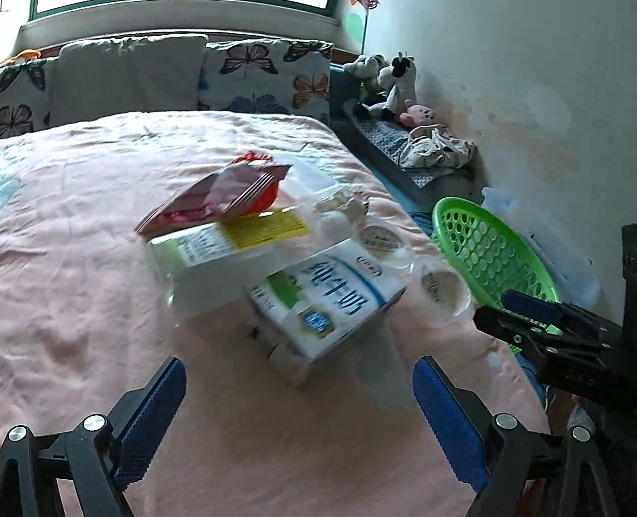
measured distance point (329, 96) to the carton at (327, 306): 1339mm
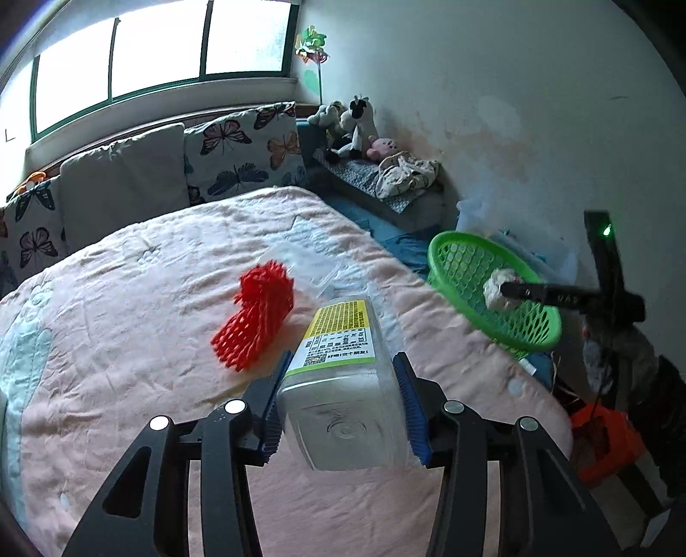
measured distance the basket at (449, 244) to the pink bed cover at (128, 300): 508mm
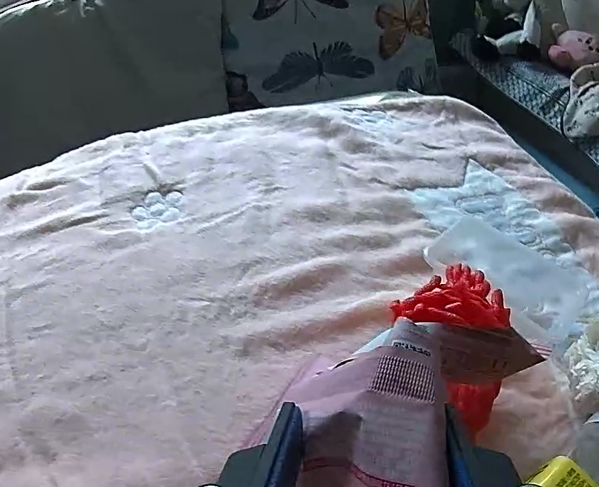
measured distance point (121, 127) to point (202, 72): 213mm
